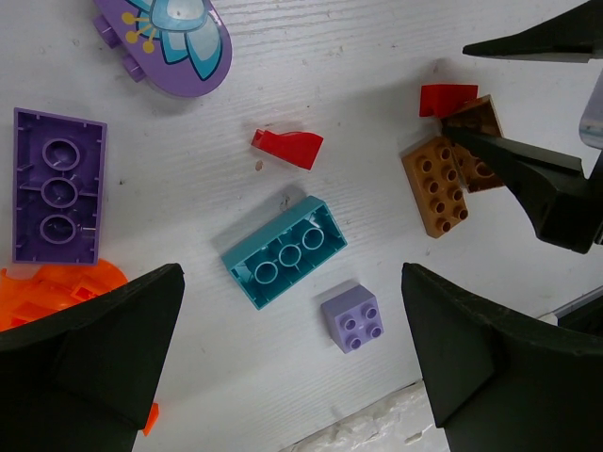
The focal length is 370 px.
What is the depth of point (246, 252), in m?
0.197
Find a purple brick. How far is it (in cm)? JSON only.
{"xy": [352, 315], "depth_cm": 23.6}
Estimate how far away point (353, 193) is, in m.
0.233
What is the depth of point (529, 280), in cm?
32.8
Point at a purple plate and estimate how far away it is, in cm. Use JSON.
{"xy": [176, 40], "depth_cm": 14.6}
